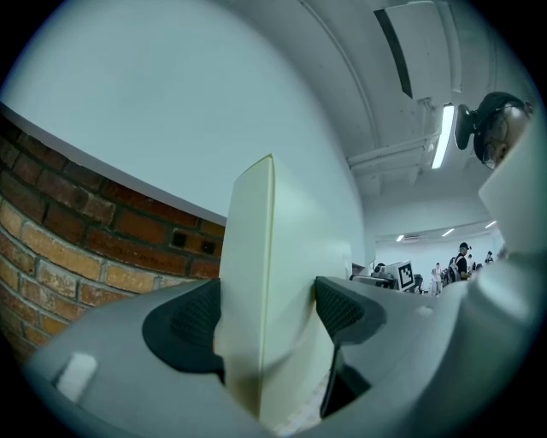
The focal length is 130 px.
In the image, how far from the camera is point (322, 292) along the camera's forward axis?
7.7cm

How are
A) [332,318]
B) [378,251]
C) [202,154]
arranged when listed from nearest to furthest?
[332,318] < [202,154] < [378,251]

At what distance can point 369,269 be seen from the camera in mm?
2415

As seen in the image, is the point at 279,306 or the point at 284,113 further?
the point at 284,113

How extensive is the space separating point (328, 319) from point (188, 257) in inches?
12.24

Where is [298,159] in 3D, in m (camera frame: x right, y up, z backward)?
(0.099, 0.209, -0.436)

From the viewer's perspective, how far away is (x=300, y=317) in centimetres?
7.7

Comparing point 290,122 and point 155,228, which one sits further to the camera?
point 290,122

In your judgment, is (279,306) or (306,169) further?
(306,169)

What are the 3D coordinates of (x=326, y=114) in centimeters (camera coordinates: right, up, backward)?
(65.9, 122.5, -121.4)

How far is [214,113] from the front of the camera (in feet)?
0.66

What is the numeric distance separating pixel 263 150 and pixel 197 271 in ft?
1.13

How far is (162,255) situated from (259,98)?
497 millimetres

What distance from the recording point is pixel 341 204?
882 mm

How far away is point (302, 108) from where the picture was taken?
0.59 meters

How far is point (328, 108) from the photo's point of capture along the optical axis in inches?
49.71

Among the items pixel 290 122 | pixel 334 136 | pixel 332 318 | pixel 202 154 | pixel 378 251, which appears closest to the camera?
pixel 332 318

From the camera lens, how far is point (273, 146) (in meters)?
0.33

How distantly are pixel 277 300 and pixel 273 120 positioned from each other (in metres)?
0.46

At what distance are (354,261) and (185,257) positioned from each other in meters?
1.34

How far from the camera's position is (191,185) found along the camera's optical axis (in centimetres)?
17.0

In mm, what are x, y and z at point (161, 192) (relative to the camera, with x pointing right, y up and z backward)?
(-151, 34, -143)

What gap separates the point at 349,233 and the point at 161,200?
1.20 metres
